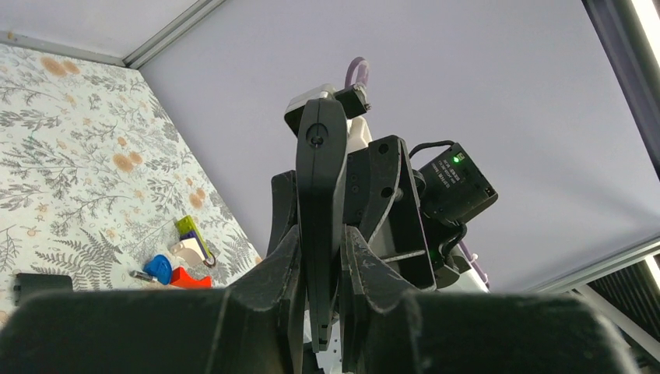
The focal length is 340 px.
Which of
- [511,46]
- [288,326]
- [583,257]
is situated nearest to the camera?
[288,326]

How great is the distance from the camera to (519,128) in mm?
783

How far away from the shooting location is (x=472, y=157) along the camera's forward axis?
809mm

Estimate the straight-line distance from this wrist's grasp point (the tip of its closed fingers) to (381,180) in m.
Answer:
0.074

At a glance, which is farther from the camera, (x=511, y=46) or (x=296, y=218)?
(x=511, y=46)

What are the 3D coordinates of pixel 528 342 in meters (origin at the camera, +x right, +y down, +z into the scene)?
(0.018, 0.014, 0.030)

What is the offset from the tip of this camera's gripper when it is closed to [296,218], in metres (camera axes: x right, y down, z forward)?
(-0.023, 0.001, 0.089)

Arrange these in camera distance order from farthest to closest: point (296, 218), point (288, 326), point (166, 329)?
point (296, 218)
point (288, 326)
point (166, 329)

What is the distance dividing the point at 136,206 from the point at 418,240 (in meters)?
0.564

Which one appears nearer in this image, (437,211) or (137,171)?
(437,211)

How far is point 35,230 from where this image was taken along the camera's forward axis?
0.429m

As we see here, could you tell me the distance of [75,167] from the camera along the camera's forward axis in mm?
528

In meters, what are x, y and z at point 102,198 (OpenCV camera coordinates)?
(-0.378, 0.013, 0.546)

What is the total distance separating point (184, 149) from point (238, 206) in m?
0.203

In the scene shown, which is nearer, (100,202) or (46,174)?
(46,174)

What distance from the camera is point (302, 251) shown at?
104 millimetres

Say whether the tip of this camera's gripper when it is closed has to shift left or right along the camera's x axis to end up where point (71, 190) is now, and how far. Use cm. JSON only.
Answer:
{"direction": "left", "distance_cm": 39.3}

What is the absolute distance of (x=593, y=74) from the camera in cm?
73.7

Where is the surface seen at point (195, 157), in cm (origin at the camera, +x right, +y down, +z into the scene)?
(-36.4, -8.8, 89.4)

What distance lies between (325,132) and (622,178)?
971 millimetres

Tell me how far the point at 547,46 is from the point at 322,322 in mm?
861

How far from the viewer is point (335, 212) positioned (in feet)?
0.317

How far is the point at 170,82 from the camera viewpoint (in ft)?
2.825

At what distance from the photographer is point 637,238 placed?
80.7 centimetres

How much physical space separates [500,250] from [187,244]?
743 mm

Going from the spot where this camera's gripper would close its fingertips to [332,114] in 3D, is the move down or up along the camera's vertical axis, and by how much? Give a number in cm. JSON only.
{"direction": "up", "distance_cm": 4.0}

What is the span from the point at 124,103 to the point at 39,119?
219mm
